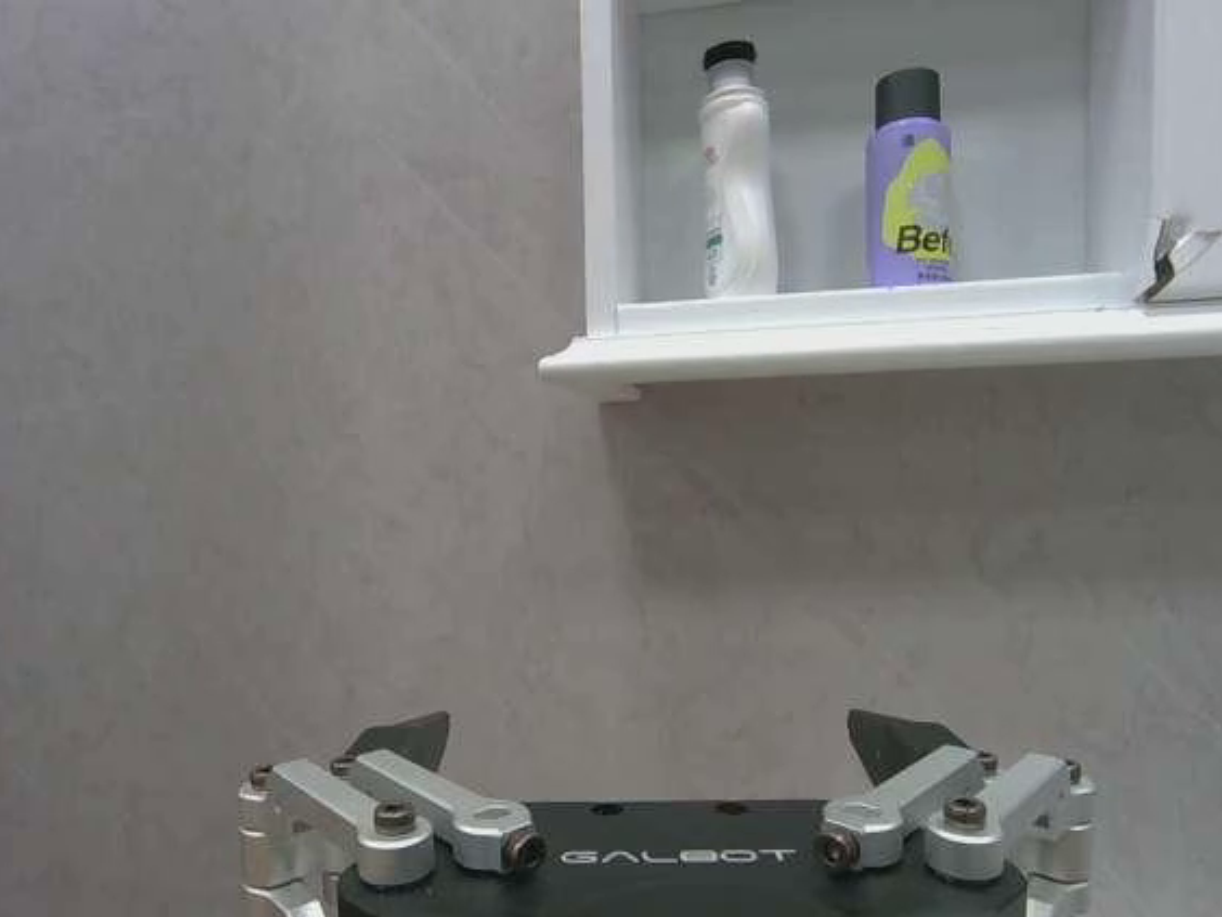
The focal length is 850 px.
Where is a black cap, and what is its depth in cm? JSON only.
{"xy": [908, 92], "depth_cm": 44.9}
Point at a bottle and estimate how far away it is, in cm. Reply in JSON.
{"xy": [735, 120], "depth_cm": 46.7}
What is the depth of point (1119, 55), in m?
0.435
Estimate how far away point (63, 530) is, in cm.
67.7
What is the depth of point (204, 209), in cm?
63.2
